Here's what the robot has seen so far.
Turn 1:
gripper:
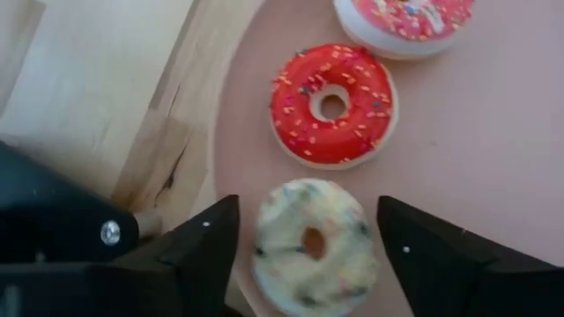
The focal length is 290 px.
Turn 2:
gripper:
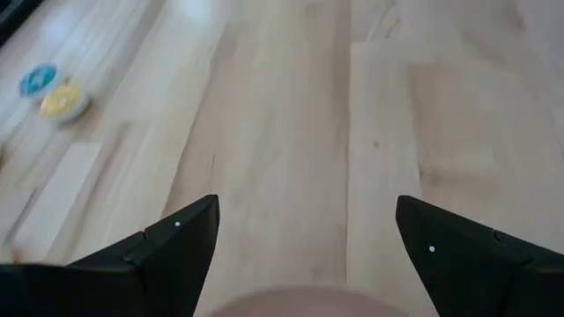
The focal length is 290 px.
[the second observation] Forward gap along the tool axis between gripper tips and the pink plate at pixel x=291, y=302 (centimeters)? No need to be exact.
3 cm.

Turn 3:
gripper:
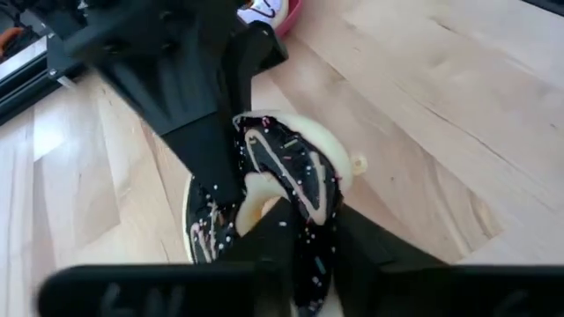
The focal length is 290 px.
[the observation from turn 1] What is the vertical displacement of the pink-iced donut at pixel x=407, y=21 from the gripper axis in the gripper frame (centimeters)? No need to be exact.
Up by 7 cm.

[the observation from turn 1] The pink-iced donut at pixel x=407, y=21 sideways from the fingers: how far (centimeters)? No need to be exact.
Right by 3 cm.

